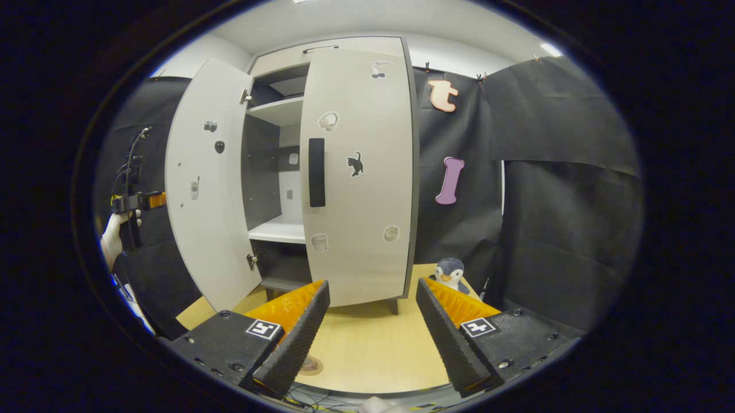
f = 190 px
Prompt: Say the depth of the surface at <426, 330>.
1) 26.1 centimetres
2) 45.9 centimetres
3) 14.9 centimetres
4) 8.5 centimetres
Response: 2)

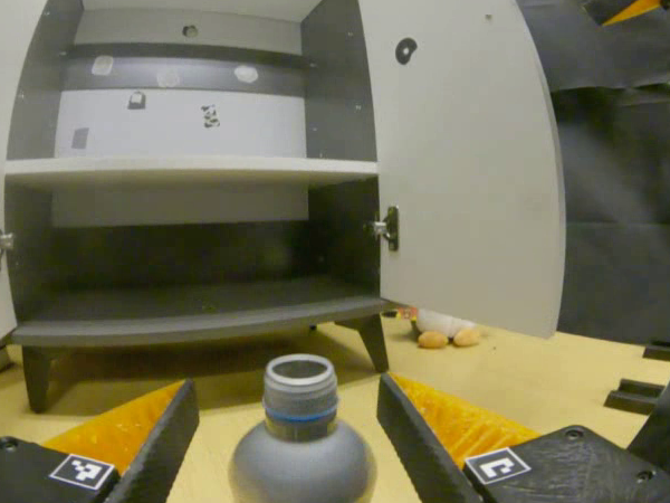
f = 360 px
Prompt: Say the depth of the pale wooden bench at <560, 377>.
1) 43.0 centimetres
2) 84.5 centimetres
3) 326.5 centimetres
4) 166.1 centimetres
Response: 1)

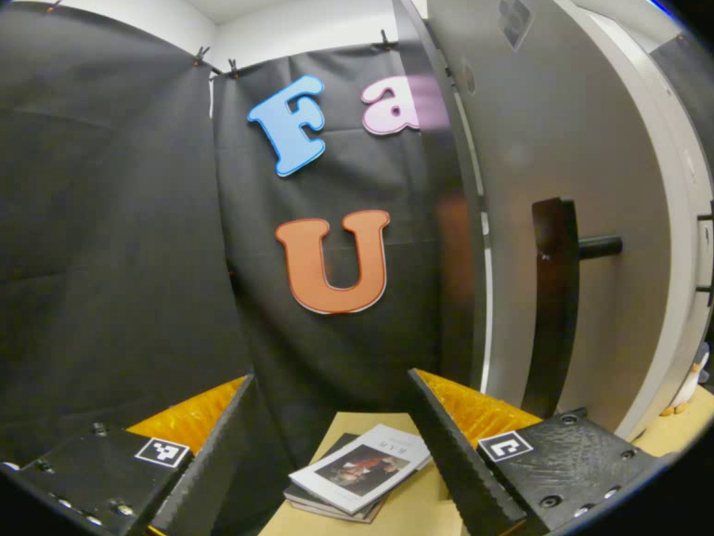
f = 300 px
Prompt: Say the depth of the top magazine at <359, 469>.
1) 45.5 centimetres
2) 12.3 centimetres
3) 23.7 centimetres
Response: 1)

